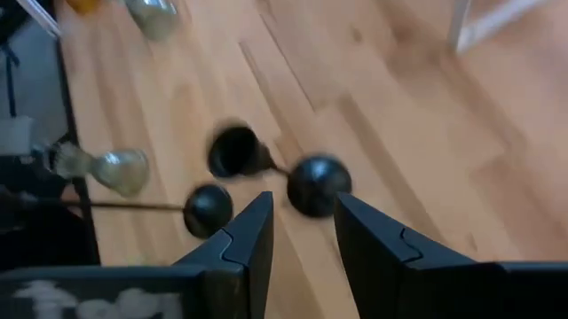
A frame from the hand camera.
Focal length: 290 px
relative depth point x=223, y=81 wrt point x=360, y=131 - 0.078 meters.
viewer distance to the black holders near x=315, y=185 - 0.300 meters.
point x=77, y=97 depth estimate - 0.506 meters.
camera-to-point x=27, y=138 distance - 0.575 meters.
point-to-point distance the black holders near x=315, y=185–point x=223, y=81 - 0.192 meters.
depth to point x=446, y=110 - 0.279 meters.
